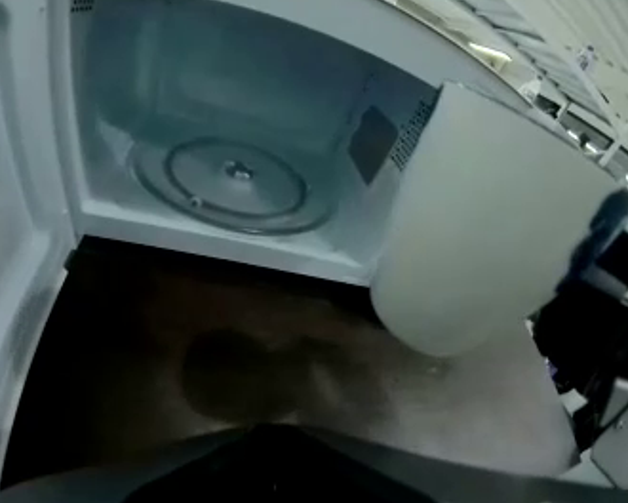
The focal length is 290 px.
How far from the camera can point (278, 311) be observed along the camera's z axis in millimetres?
266

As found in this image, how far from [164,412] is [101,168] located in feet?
0.763

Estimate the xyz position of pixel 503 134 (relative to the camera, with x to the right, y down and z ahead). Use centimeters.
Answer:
(14.5, -9.2, 20.1)

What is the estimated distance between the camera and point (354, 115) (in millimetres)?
412

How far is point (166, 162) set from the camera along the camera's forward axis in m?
0.299

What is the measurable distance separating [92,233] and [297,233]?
0.199 meters

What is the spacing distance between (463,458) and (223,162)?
42.6 cm

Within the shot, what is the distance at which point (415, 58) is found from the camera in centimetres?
16.8

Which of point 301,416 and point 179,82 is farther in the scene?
point 179,82

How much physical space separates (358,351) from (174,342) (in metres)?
0.173

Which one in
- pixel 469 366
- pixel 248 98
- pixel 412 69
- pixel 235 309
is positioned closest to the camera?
pixel 412 69

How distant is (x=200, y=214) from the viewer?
0.850 feet

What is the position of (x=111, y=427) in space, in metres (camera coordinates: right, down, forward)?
(-0.130, 0.112, 0.136)

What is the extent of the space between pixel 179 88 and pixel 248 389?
0.410m

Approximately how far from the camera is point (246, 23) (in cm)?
33.9

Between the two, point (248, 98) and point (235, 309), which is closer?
point (235, 309)

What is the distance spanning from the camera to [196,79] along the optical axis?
1.210 feet

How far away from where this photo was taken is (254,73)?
1.262ft

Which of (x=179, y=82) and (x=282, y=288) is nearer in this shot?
(x=282, y=288)

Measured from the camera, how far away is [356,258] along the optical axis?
0.999ft

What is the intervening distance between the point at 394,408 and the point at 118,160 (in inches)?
14.68

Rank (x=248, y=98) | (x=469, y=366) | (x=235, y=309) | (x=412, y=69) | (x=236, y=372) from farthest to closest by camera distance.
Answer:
1. (x=248, y=98)
2. (x=469, y=366)
3. (x=235, y=309)
4. (x=236, y=372)
5. (x=412, y=69)

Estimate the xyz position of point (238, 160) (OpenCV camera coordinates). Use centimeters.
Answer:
(-9.4, -11.8, 35.7)
